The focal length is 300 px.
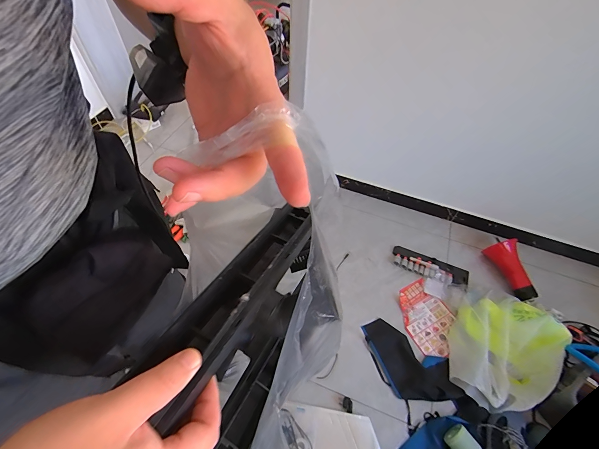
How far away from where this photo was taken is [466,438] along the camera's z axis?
929mm

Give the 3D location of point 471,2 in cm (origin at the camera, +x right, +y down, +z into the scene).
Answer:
(36.6, -47.6, 64.1)

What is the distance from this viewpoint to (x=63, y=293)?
244 millimetres

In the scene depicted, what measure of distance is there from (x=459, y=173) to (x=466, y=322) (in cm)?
60.9

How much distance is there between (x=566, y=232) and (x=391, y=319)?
883 millimetres

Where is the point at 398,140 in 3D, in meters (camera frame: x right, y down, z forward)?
(0.455, -0.388, 1.386)

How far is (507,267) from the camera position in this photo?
4.108 feet

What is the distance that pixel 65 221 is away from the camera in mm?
254

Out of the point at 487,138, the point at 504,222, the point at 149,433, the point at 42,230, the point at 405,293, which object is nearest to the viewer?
the point at 149,433

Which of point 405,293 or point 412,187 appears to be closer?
point 405,293

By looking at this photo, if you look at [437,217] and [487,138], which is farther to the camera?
[437,217]

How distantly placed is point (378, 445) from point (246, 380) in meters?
0.860

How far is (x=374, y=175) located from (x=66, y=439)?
1592 millimetres

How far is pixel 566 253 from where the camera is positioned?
1386mm

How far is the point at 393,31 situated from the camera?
0.955 metres

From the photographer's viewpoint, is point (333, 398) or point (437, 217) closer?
point (333, 398)

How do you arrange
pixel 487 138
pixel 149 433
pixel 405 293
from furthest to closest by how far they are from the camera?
1. pixel 405 293
2. pixel 487 138
3. pixel 149 433

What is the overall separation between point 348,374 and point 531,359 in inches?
23.82

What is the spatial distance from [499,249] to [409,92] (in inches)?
29.30

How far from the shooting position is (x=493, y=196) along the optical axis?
4.330 ft

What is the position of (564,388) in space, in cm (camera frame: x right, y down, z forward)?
(87.8, 54.3, 101.5)

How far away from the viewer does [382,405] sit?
3.337 ft

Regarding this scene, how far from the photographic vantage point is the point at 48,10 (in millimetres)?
202
